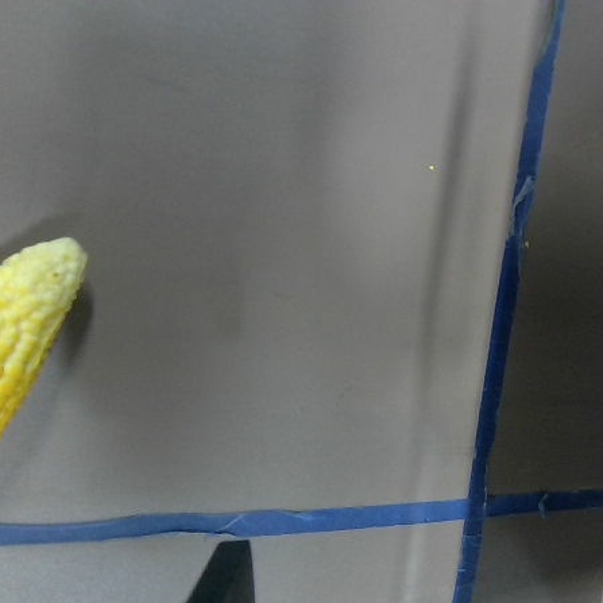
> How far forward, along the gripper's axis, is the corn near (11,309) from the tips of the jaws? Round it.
3 centimeters
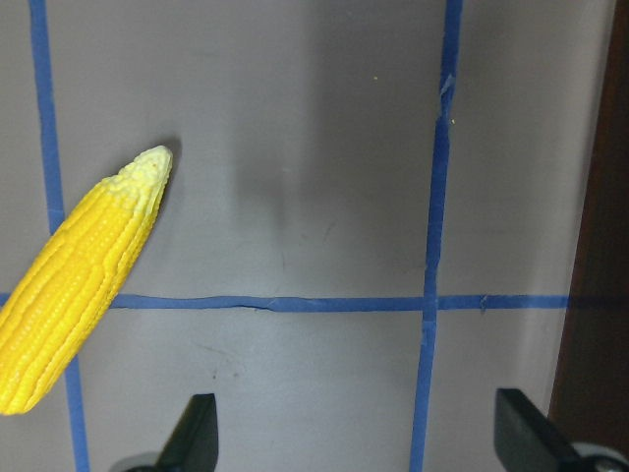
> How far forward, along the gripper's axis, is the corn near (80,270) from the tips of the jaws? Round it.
11 centimeters
